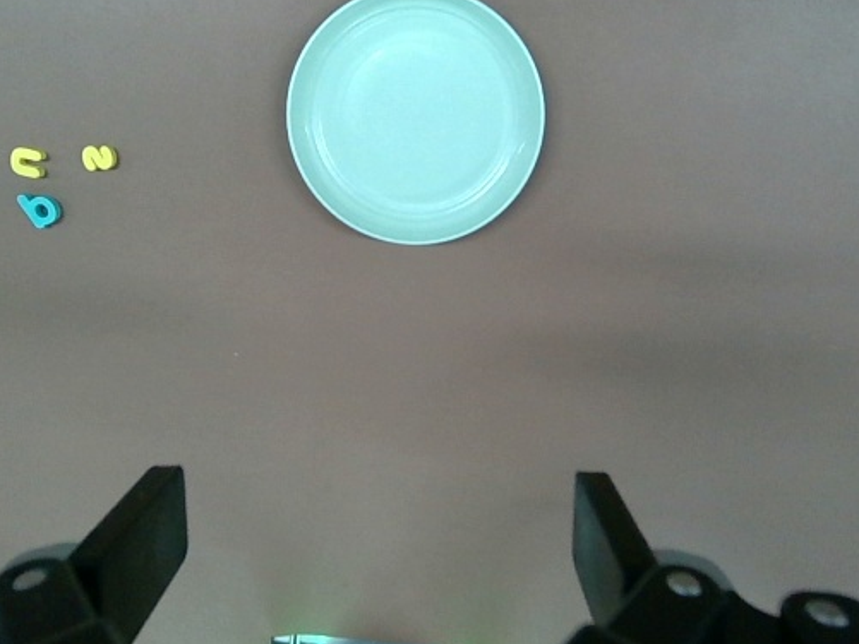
The side offset from the fingertips to the blue plate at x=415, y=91 works out to 0.3 cm right.
The picture puts the blue plate at a depth of 52.7 cm.
To aim directly at the blue plate, the end effector must shift, in its own camera frame, up.
